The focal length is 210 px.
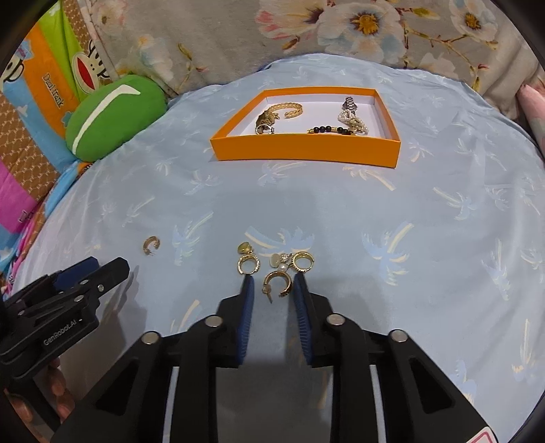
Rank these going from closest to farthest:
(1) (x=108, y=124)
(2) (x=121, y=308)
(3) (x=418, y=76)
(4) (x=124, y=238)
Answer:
(2) (x=121, y=308)
(4) (x=124, y=238)
(3) (x=418, y=76)
(1) (x=108, y=124)

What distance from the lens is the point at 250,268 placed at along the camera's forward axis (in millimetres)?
142

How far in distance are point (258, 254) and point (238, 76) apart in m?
0.564

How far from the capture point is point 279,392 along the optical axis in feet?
0.288

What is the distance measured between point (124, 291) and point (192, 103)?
45.4 cm

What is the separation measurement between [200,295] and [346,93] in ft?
1.226

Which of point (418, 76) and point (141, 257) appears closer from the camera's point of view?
point (141, 257)

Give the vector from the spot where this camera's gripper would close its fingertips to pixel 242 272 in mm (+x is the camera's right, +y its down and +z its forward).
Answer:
(-22, -7, 10)

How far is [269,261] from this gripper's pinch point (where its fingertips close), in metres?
0.021

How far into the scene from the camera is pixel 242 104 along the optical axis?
0.372m

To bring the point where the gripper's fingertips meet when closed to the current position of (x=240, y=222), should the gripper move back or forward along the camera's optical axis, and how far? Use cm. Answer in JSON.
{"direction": "forward", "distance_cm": 4.3}

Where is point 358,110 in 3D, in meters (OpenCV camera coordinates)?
(0.138, -0.193, 0.285)

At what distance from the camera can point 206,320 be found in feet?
0.253

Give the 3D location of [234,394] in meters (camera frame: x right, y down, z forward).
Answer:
(-0.022, 0.092, 0.090)

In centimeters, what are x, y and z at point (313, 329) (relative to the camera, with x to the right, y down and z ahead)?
(1.6, 3.9, 7.5)

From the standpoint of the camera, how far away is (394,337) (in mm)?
63

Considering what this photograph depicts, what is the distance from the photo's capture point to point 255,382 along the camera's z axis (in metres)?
0.094

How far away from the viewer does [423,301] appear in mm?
102

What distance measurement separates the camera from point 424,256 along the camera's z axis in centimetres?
12.0

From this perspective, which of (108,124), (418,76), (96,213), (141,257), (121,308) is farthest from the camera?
(108,124)

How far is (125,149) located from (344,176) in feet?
1.658

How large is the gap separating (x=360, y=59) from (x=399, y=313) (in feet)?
1.827

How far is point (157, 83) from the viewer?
485 mm

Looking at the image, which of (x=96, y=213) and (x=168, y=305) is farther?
(x=96, y=213)

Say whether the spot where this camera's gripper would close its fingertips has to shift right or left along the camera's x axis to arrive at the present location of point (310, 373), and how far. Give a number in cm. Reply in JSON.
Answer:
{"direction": "right", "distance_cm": 1.9}

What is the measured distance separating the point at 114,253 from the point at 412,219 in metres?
0.284

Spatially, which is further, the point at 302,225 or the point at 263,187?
the point at 263,187
